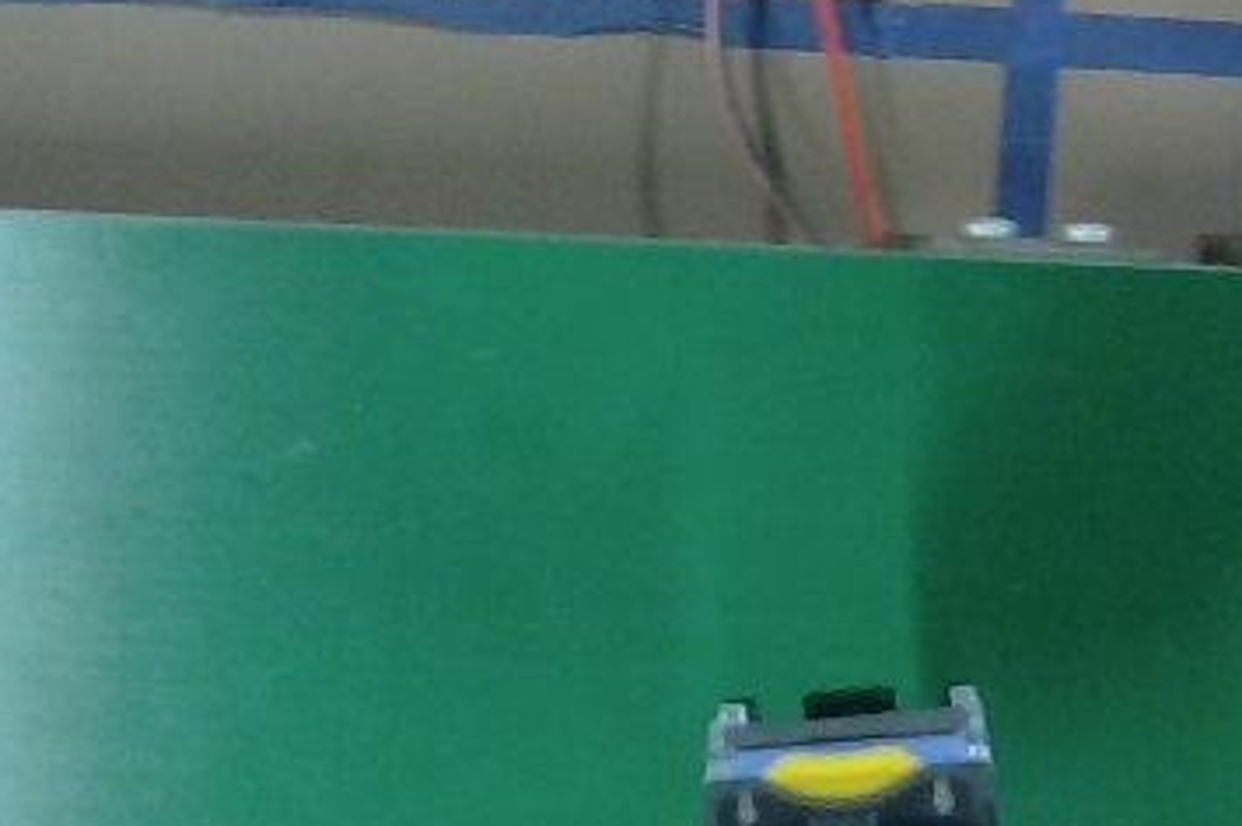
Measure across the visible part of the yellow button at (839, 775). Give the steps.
Physical size ≈ 1.4 cm
Opposite edges: (771, 781), (921, 769)
Size in the image = √((921 − 771)² + (781 − 769)²) = 150 px
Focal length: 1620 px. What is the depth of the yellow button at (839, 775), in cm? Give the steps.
Depth = focal length × physical size ÷ size in the image = 1620 × 1.4 ÷ 150 = 15.1 cm
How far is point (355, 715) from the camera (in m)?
0.23
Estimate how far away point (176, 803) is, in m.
0.23
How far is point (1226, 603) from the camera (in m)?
0.23
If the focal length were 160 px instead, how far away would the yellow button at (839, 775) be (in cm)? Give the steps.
Depth = focal length × physical size ÷ size in the image = 160 × 1.4 ÷ 150 = 1.5 cm
